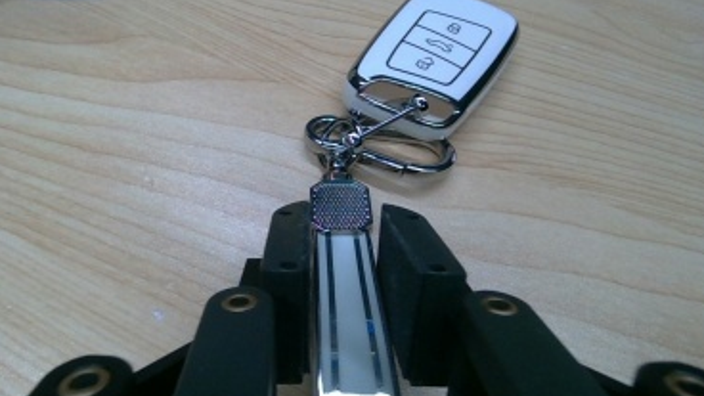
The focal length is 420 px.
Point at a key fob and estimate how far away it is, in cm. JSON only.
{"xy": [439, 48], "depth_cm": 12.8}
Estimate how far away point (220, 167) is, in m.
0.127
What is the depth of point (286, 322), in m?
0.076
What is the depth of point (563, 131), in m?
0.138
